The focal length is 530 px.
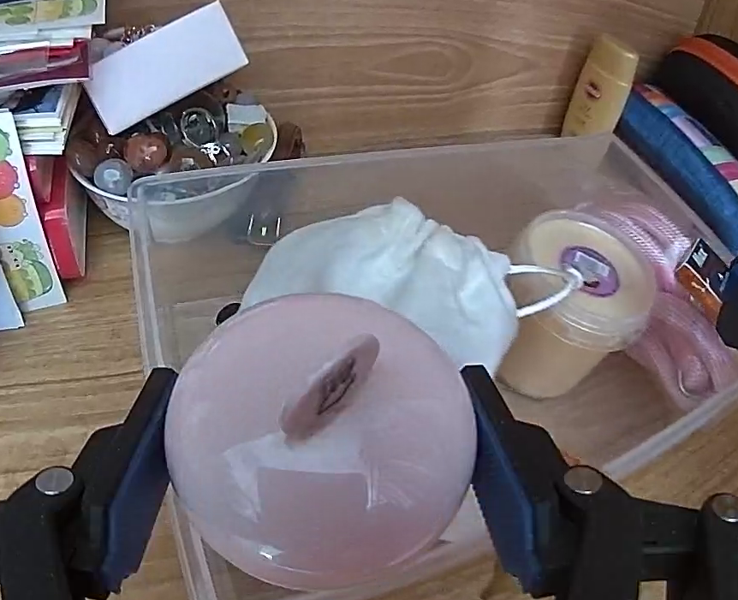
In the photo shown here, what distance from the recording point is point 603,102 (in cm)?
36.0

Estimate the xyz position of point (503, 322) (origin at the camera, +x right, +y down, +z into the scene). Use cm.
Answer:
(3.9, 0.7, 14.7)

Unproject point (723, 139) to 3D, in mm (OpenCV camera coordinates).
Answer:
(288, -117, 337)

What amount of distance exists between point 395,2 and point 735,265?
24.8cm

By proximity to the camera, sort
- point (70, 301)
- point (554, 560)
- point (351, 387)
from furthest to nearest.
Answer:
point (70, 301) > point (351, 387) > point (554, 560)

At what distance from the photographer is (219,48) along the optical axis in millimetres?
205

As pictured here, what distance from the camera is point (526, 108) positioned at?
15.74 inches

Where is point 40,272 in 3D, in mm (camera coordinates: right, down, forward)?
(-150, -9, 208)

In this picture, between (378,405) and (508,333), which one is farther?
(508,333)

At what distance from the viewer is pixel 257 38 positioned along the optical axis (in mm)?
278

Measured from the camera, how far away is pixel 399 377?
0.096 m

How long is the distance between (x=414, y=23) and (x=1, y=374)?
12.40 inches

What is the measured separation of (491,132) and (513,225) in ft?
0.456

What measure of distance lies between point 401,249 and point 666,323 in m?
0.146

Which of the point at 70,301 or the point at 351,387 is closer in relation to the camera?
the point at 351,387

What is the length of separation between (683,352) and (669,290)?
0.029 meters

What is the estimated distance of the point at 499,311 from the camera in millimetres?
146

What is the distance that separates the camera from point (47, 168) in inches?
7.34

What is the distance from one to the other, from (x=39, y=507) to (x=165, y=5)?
270 millimetres

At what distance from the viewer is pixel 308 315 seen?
0.102 metres

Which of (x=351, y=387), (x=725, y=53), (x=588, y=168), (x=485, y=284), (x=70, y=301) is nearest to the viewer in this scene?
(x=351, y=387)

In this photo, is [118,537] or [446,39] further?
[446,39]

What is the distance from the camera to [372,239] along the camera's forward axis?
14.1cm
